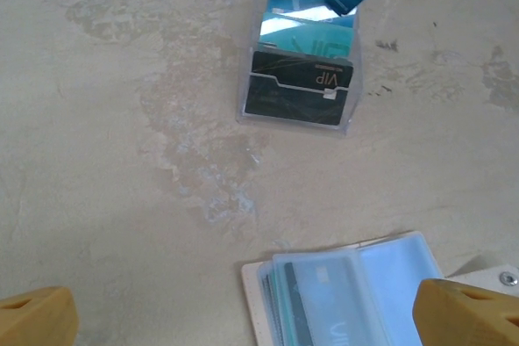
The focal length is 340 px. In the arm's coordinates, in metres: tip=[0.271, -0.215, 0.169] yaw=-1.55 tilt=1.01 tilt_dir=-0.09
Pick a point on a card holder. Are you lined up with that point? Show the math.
Card holder: pixel (373, 288)
Where the gripper would land, going straight down: (198, 345)
Offset right in the image ≈ 0.127 m
Offset up in the image ≈ 0.040 m
Image right, in the arm's axes = (cos(yaw), sin(yaw)) = (cos(-1.55), sin(-1.55)) = (0.021, -1.000)
Image up, in the arm's axes = (-sin(yaw), cos(yaw)) = (1.000, 0.021)
Move = offset right × image right + offset up × image up = 0.127 × (0.021, -1.000) + 0.040 × (1.000, 0.021) = (0.043, -0.126) m
Target = tip + move = (0.271, -0.215) + (0.043, -0.126) = (0.314, -0.341) m
Distance to move = √(0.043² + (-0.126)²) = 0.133 m
Lined up (within 0.02 m)? 0.133 ≥ 0.02, so no
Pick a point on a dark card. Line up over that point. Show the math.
Dark card: pixel (299, 83)
Where the gripper would land, going straight down: (198, 345)
Offset right in the image ≈ 0.070 m
Offset up in the image ≈ 0.205 m
Image right, in the arm's axes = (cos(yaw), sin(yaw)) = (cos(-1.55), sin(-1.55)) = (0.021, -1.000)
Image up, in the arm's axes = (-sin(yaw), cos(yaw)) = (1.000, 0.021)
Move = offset right × image right + offset up × image up = 0.070 × (0.021, -1.000) + 0.205 × (1.000, 0.021) = (0.206, -0.066) m
Target = tip + move = (0.271, -0.215) + (0.206, -0.066) = (0.477, -0.281) m
Distance to move = √(0.206² + (-0.066)²) = 0.216 m
Lined up before moving (within 0.02 m)? 0.216 ≥ 0.02, so no
